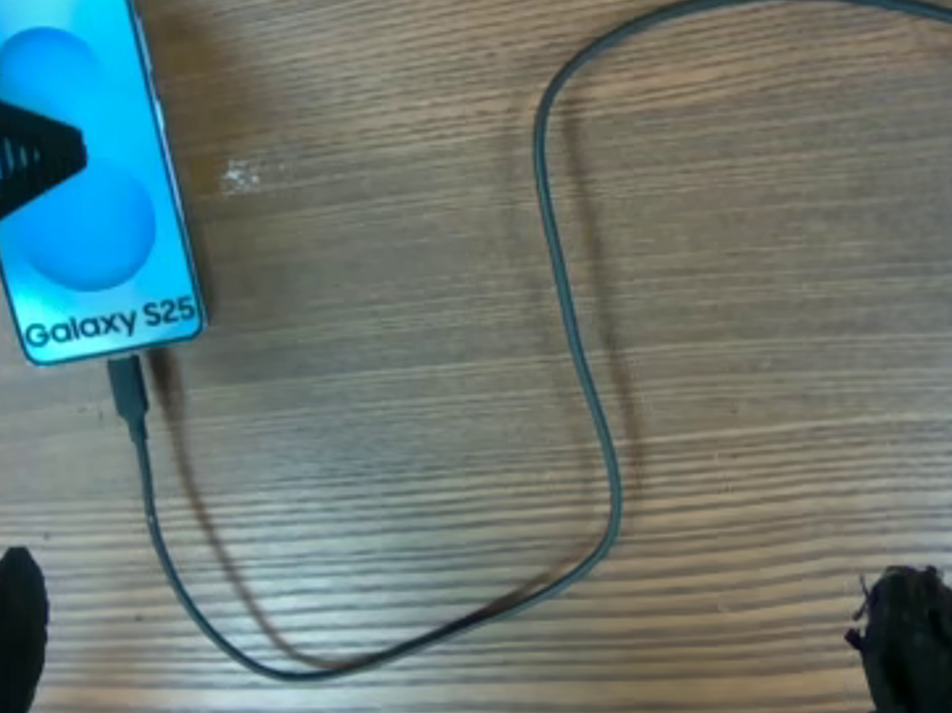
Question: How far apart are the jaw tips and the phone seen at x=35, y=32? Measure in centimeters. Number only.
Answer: 27.6

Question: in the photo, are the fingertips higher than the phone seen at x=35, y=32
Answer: no

